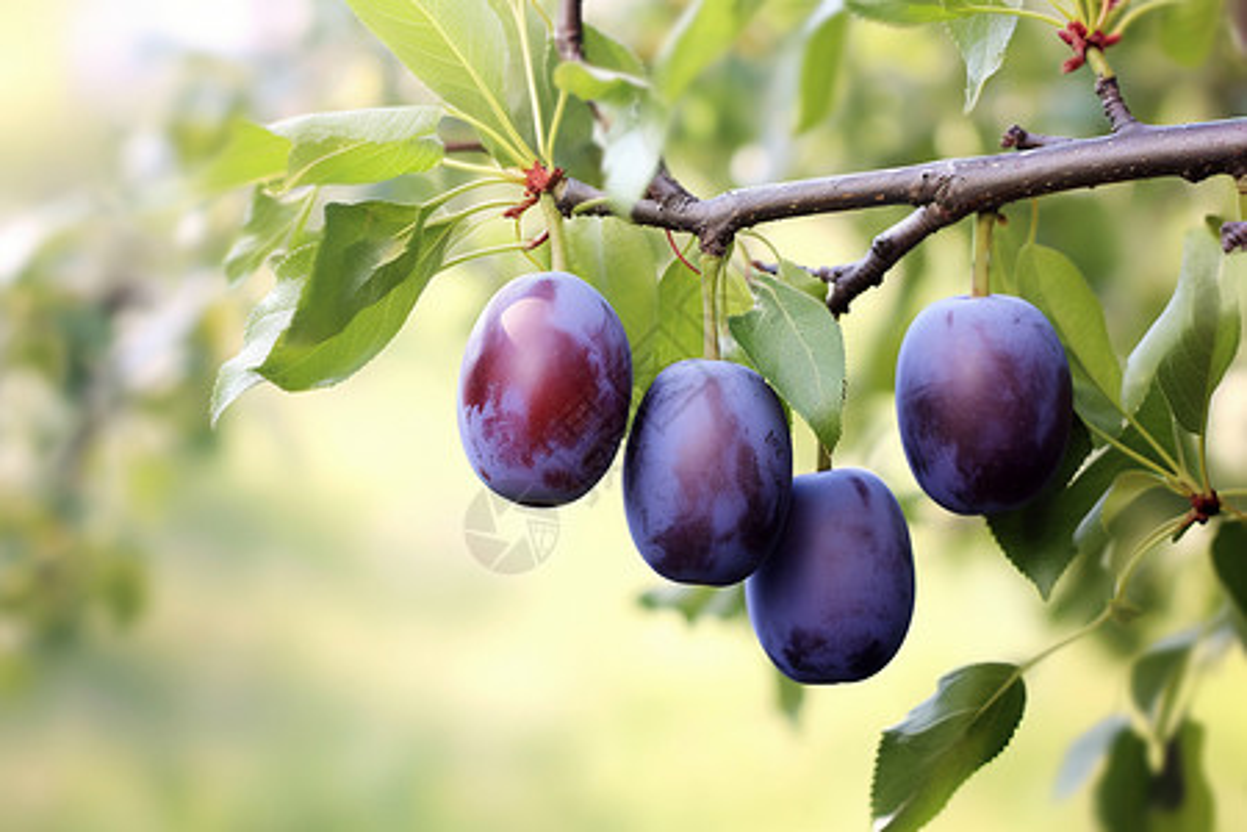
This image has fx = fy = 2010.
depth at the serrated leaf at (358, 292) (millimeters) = 421
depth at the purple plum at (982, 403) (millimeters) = 426
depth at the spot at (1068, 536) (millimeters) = 466
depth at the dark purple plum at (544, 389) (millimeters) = 417
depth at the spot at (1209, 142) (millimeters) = 429
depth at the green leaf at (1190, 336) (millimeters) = 454
